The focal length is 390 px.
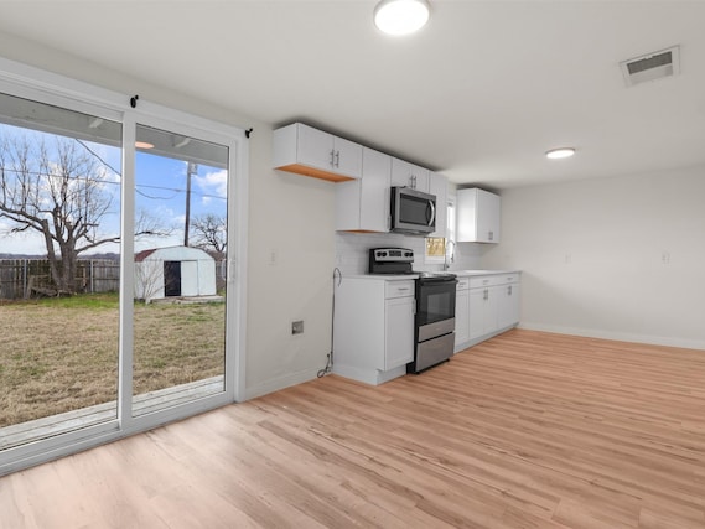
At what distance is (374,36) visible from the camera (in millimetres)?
1975

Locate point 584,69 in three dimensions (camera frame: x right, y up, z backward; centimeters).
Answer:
(136, 114, -232)

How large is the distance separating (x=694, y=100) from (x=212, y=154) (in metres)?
3.48

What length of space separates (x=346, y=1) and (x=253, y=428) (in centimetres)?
247

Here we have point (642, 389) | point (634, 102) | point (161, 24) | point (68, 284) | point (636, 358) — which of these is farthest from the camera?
point (636, 358)

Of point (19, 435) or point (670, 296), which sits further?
point (670, 296)

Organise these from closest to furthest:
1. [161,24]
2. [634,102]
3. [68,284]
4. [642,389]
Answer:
1. [161,24]
2. [68,284]
3. [634,102]
4. [642,389]

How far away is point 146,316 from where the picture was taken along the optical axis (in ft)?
8.59

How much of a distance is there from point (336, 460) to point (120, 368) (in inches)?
57.5

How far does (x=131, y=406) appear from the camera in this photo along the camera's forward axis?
248cm

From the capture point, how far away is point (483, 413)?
287cm

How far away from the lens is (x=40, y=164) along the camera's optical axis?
2169mm

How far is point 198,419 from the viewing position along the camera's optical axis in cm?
270

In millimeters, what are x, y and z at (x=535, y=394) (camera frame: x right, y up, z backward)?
(1520, -1080, -3278)

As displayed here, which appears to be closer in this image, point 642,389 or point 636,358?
point 642,389

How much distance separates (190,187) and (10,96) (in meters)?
1.08

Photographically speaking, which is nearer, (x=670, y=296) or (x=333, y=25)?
(x=333, y=25)

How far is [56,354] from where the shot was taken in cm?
228

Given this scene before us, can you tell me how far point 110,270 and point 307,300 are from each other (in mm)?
1616

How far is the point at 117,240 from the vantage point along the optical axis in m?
2.44

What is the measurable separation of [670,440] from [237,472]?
8.64ft

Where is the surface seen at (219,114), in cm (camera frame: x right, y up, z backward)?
(-100, 112, -290)

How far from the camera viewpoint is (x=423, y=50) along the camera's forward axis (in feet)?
6.90
